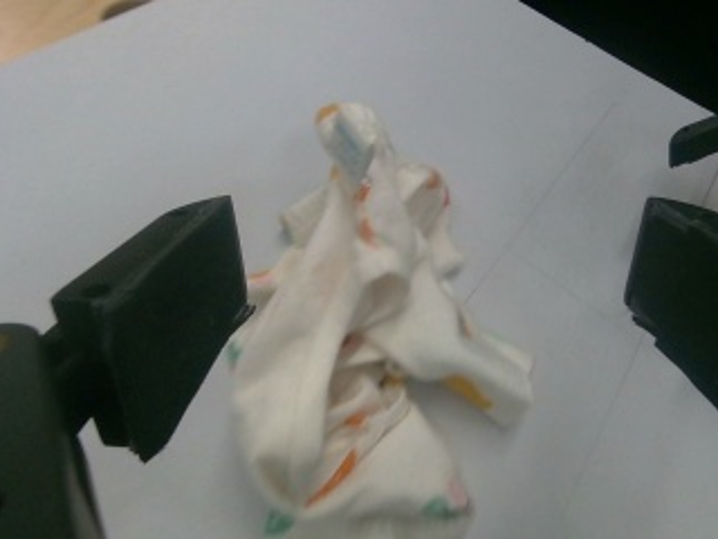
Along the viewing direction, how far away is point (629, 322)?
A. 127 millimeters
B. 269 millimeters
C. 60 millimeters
B
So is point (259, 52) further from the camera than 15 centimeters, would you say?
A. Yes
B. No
A
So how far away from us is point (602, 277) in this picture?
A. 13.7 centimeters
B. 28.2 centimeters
B
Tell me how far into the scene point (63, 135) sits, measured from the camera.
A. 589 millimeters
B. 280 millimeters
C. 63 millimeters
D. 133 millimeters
B
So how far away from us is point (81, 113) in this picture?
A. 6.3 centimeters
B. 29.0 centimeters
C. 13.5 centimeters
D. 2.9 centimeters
B
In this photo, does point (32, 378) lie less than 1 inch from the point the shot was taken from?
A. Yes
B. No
B
